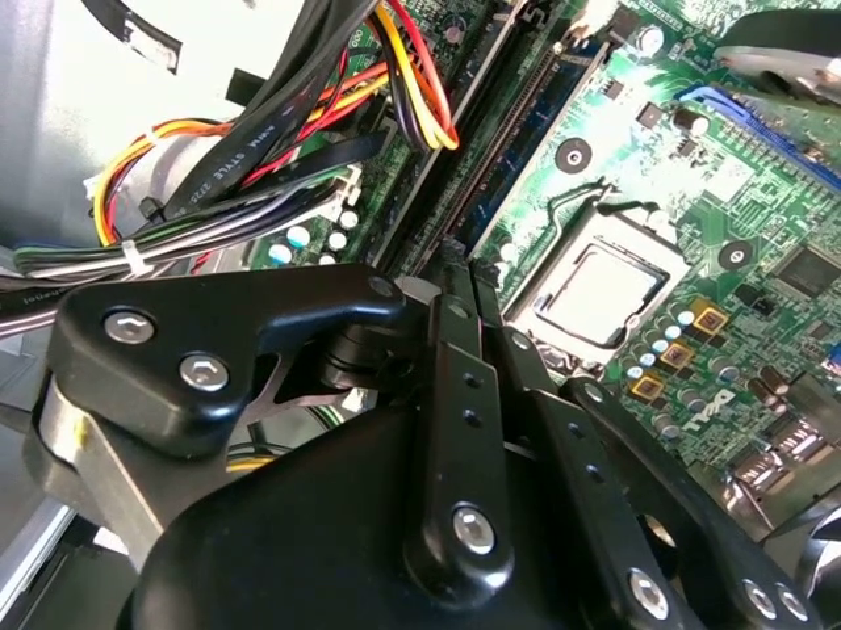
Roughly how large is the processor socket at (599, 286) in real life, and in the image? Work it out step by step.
Physical size ~ 5.4 cm
Endpoints: (555, 347), (644, 228)
Apparent size = sqrt((644 - 555)**2 + (347 - 228)**2) = 149 px
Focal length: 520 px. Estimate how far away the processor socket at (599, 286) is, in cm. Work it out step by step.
Distance from the camera = focal length * physical size / apparent size = 520 * 5.4 / 149 = 18.8 cm
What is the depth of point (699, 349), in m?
0.21
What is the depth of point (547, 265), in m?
0.19
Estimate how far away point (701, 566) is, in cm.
8.4
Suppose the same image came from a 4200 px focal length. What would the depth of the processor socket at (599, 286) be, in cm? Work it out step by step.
Distance from the camera = focal length * physical size / apparent size = 4200 * 5.4 / 149 = 152.2 cm
